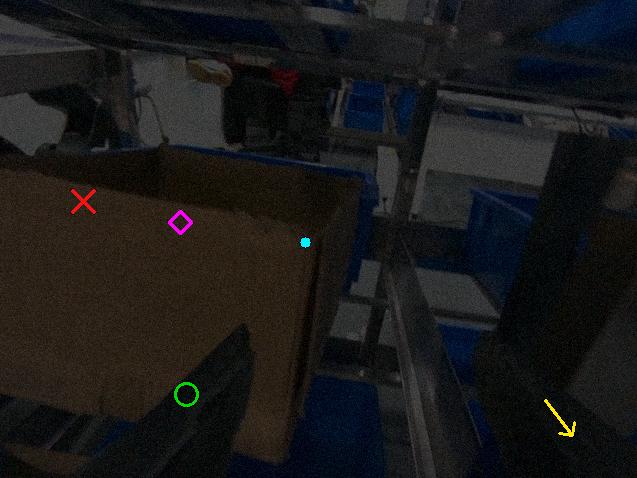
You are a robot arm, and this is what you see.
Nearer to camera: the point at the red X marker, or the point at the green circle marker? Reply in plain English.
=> I'd say the point at the green circle marker.
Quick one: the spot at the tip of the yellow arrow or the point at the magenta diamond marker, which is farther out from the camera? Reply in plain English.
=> The point at the magenta diamond marker lies farther out.
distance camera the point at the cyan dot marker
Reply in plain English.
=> The depth is 25.0 cm.
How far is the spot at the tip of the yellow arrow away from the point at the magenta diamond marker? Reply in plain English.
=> Best guess: 24.0 cm.
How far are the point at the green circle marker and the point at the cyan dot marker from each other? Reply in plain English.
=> I'd say 17.9 cm.
